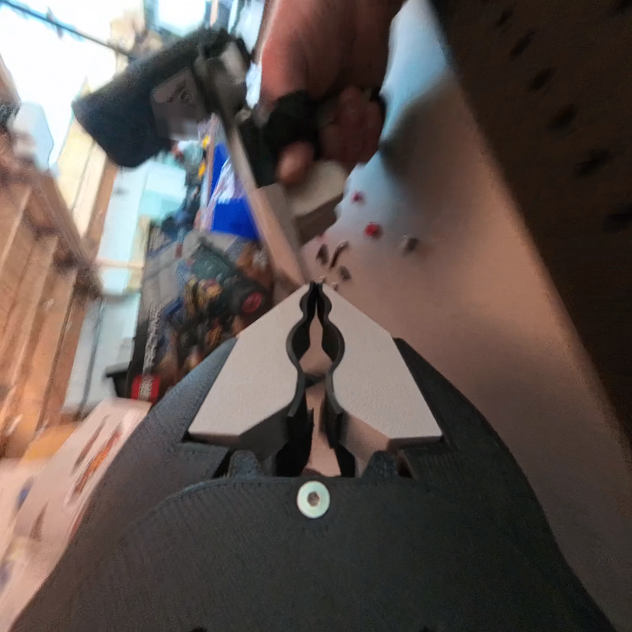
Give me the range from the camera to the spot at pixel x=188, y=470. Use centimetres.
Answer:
5.7cm
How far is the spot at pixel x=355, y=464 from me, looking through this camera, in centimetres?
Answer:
21.0cm
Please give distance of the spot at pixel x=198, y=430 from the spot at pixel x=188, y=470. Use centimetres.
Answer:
0.9cm
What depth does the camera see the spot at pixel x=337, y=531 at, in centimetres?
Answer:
4.5cm
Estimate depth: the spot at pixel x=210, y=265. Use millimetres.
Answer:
413mm
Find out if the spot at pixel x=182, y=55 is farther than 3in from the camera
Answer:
Yep
